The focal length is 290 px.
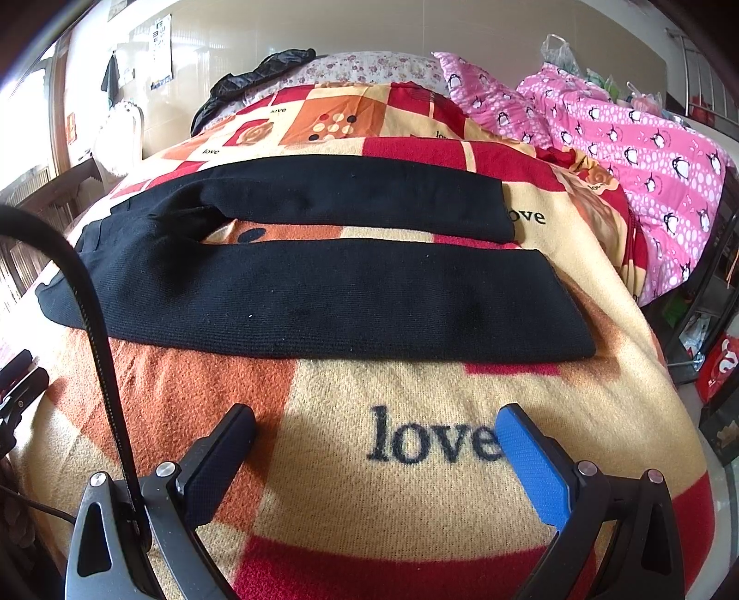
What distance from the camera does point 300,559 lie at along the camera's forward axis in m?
0.07

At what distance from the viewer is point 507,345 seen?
13.0 cm

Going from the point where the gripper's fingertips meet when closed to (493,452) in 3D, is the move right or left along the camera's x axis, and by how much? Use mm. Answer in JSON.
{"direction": "right", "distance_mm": 47}

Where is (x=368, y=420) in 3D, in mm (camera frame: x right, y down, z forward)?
(-1, 37, 112)

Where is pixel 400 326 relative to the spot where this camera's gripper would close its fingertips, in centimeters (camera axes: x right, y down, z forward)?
(1.3, -3.7, 1.1)

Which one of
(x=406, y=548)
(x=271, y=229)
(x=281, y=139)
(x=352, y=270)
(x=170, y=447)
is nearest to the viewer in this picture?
(x=406, y=548)

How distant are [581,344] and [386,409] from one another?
11.3cm

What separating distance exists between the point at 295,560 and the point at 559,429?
4.63 inches

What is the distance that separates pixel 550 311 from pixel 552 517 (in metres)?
0.12

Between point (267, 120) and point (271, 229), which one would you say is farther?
point (267, 120)

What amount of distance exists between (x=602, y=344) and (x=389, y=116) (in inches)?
31.75

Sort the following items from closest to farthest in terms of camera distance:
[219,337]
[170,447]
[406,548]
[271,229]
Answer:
[406,548] < [170,447] < [219,337] < [271,229]

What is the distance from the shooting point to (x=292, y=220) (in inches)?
9.95

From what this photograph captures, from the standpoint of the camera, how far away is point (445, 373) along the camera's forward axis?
0.419ft

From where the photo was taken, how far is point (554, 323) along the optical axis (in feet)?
0.45

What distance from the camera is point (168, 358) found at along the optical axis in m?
0.13

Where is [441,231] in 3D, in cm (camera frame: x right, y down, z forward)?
(6.2, -8.6, 23.8)

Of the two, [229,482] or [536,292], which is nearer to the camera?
[229,482]

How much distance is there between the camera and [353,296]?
0.16 metres

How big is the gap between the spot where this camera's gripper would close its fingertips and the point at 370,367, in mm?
18

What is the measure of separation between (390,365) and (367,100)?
0.85m

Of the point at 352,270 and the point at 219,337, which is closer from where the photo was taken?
the point at 219,337

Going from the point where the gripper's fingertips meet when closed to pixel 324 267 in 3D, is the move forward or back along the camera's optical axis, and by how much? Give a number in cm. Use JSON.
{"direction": "forward", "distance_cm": 5.0}

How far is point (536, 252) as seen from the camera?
187 mm

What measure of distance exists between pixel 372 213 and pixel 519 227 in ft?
0.48

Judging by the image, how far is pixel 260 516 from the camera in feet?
0.26

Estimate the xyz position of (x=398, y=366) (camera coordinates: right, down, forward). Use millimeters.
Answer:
(12, 18, 132)
